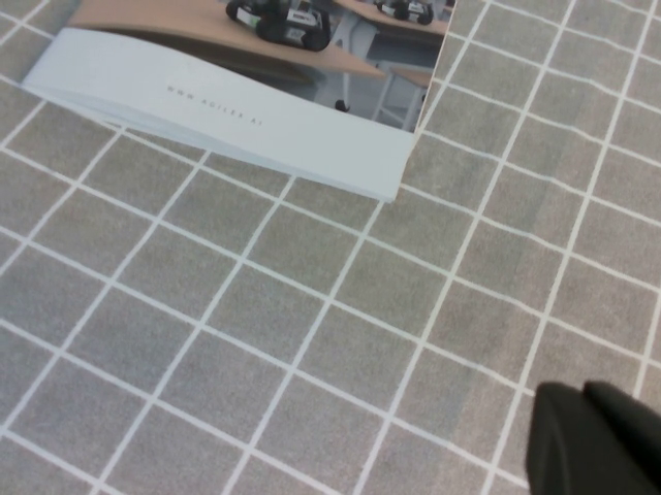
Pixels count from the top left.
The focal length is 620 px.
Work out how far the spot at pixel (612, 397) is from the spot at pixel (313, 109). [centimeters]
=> The distance is about 27.1 cm.
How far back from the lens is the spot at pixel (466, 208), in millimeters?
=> 330 mm from the camera.
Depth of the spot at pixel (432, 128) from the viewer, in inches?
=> 13.9 in from the camera.
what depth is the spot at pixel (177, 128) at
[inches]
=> Close to 13.4 in.
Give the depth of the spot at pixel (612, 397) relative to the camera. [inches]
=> Maybe 4.2 in.
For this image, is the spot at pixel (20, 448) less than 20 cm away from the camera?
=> no
